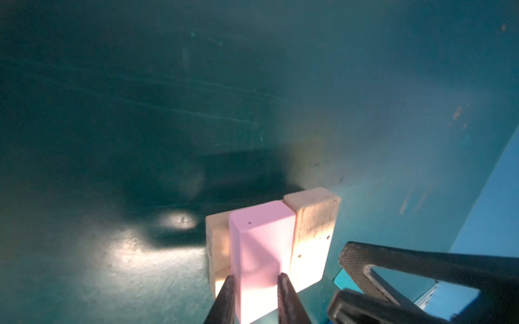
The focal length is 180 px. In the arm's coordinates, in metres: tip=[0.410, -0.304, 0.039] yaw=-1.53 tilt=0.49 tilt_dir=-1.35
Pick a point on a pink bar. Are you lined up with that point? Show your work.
Pink bar: at (262, 225)
Spot straight below the gripper: (254, 281)
Error right in the picture ≈ 0.001 m
Error up in the picture ≈ 0.034 m
Picture right, in the arm's axes = (cos(yaw), sin(yaw)) = (cos(-1.53), sin(-1.53)) = (0.041, -0.999)
Picture up, in the arm's axes = (-sin(yaw), cos(yaw)) = (0.999, 0.041)
Move = error right * picture right + error up * picture up = 0.001 * (0.041, -0.999) + 0.034 * (0.999, 0.041) = (0.034, 0.000) m
Target = tip + move = (0.410, -0.304) + (0.034, 0.000) = (0.444, -0.304) m
Distance to move = sqrt(0.034^2 + 0.000^2) = 0.034 m
Lined up (within 0.02 m)? 0.034 >= 0.02, so no
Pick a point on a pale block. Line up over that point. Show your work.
Pale block: at (314, 204)
Spot straight below the gripper: (254, 281)
Error right in the picture ≈ 0.031 m
Error up in the picture ≈ 0.036 m
Picture right, in the arm's axes = (cos(yaw), sin(yaw)) = (cos(-1.53), sin(-1.53)) = (0.041, -0.999)
Picture up, in the arm's axes = (-sin(yaw), cos(yaw)) = (0.999, 0.041)
Move = error right * picture right + error up * picture up = 0.031 * (0.041, -0.999) + 0.036 * (0.999, 0.041) = (0.037, -0.029) m
Target = tip + move = (0.410, -0.304) + (0.037, -0.029) = (0.447, -0.333) m
Distance to move = sqrt(0.037^2 + (-0.029)^2) = 0.047 m
Lined up to begin with (within 0.02 m)? 0.047 >= 0.02, so no
